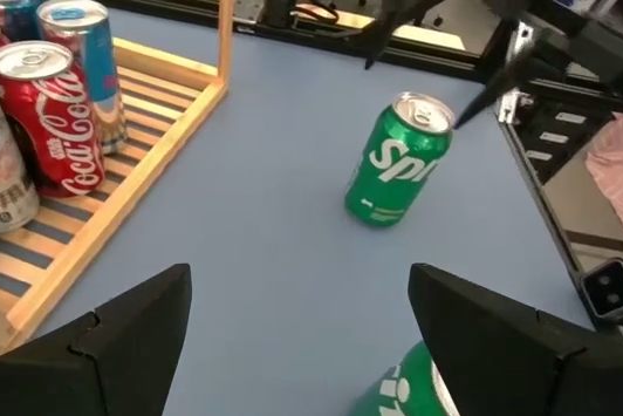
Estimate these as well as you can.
Gripper aimed at the green Sprite can at 409,142, within 50 millimeters? Answer yes or no.
Answer: no
how far is the hand from the Coke can at 40,77 at the finger tips
I need it in millimetres. A rough figure will do.
Answer: Something like 260 millimeters.
In the wrist image, what vertical offset does the blue-tabbed can at 73,19 have from the end effector's pointing axis? I need it in millimetres. A rough figure will do.
Answer: Offset is 100 millimeters up.
Please say if the blue-tabbed can at 73,19 is on the left or right of the tool.
Answer: Left, that's it.
Is the blue-tabbed can at 73,19 beyond where the jaws end up after a 100 millimeters advance along their pointing direction? Answer yes or no.
Answer: yes
